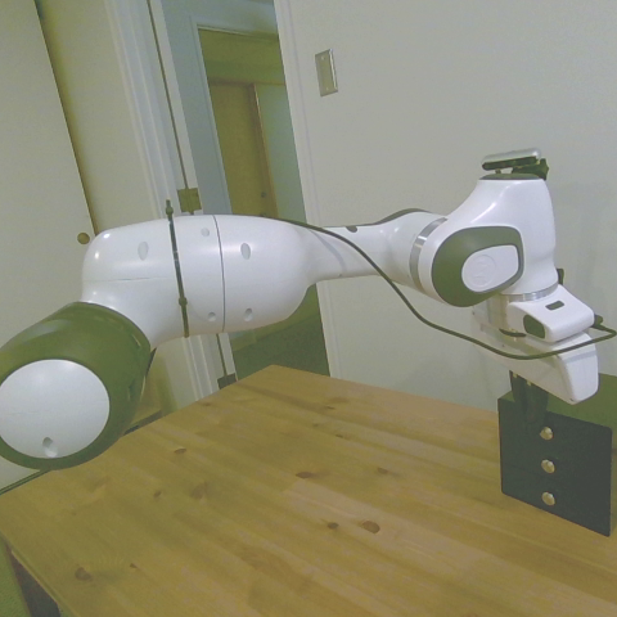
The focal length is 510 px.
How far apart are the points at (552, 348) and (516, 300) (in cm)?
6.6
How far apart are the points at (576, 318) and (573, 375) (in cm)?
6.2
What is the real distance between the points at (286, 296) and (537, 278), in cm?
29.3
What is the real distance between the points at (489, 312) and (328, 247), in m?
0.214
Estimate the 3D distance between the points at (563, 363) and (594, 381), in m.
0.044
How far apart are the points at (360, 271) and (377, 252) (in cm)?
3.1
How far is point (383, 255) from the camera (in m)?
0.611
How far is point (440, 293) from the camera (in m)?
0.531
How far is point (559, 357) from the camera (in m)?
0.551
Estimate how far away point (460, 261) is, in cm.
51.0
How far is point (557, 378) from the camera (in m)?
0.577
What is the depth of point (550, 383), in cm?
59.1
